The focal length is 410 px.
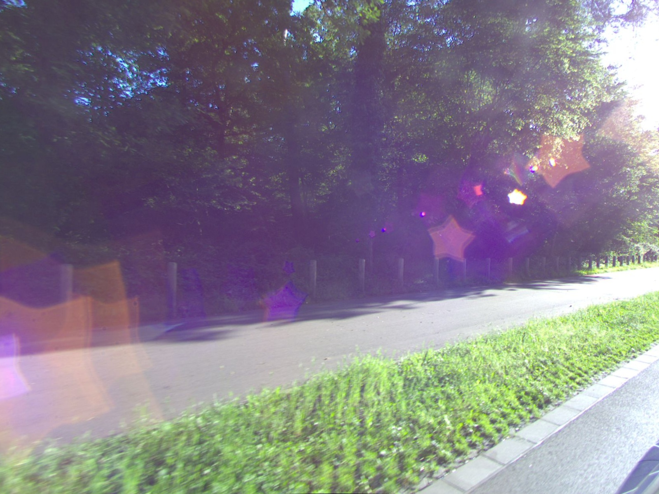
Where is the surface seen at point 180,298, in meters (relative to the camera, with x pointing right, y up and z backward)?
(-2.92, -0.97, -8.10)

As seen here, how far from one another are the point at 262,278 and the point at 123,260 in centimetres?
303

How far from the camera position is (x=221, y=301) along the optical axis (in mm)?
8171

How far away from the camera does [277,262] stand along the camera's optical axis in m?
10.5

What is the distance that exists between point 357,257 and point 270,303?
4459 mm

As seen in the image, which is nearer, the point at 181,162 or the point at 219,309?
the point at 219,309

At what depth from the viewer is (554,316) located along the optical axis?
26.5 ft

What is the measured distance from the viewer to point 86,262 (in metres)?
8.08

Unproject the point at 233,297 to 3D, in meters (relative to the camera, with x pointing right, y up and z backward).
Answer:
(-1.97, -1.00, -8.44)

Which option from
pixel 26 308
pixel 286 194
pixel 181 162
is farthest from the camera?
pixel 286 194

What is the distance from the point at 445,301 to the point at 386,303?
157 cm

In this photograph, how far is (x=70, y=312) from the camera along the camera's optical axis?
660cm

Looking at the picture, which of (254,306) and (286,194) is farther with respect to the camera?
(286,194)

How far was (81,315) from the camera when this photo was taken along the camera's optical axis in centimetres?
664

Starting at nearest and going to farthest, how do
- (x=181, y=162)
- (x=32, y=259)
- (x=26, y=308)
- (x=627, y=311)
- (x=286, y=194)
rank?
1. (x=26, y=308)
2. (x=32, y=259)
3. (x=627, y=311)
4. (x=181, y=162)
5. (x=286, y=194)

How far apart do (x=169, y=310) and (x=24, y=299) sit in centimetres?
224

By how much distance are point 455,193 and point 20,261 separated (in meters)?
13.6

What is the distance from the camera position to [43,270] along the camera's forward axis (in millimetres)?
7676

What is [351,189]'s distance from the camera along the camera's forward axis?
12.1m

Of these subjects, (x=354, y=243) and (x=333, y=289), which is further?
(x=354, y=243)

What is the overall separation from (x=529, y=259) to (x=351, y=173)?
505 inches

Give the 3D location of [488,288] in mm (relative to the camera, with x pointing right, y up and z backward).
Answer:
(4909, -1229, -12547)

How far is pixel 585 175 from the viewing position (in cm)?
1986
